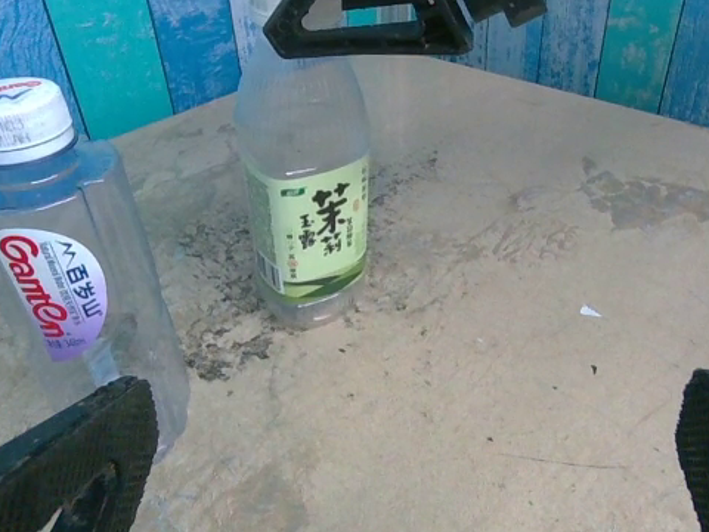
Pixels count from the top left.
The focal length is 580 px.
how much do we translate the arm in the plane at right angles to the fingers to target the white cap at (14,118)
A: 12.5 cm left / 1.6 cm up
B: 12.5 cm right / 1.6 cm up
A
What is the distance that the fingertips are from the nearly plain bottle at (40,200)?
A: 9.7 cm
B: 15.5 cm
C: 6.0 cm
B
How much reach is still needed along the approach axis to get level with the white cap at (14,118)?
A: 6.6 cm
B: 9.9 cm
B
